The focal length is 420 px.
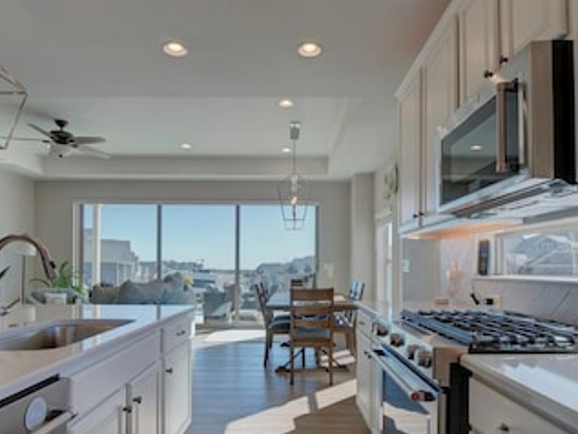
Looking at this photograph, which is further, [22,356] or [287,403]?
[287,403]

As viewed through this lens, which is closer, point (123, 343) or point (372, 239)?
point (123, 343)

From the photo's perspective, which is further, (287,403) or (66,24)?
(287,403)

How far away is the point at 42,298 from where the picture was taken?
6.17m

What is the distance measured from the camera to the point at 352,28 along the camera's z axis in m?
2.37

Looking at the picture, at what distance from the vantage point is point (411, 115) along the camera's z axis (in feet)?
8.15

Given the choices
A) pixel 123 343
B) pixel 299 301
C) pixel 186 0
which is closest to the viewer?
pixel 123 343

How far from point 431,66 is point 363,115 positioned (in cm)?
190

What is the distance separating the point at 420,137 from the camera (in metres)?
2.31

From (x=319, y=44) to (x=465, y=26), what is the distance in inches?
37.3

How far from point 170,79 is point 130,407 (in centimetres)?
218

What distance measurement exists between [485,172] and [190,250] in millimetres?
6661

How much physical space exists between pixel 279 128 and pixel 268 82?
242cm

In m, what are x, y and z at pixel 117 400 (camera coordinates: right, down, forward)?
(-0.66, 0.71, 1.55)

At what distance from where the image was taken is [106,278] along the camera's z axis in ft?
25.5

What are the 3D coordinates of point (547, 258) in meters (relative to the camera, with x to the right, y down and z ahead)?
(1.23, 0.21, 1.97)

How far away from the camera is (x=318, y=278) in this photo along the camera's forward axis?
7.22 meters

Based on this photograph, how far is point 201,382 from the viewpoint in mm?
4171

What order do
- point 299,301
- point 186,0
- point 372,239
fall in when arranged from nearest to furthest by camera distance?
point 186,0 → point 299,301 → point 372,239

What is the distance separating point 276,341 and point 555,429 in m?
6.02

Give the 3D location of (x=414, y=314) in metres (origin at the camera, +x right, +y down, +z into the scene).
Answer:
(0.61, 0.48, 1.97)

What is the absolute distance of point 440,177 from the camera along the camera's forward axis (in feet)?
6.32

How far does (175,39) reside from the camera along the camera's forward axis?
8.19 ft
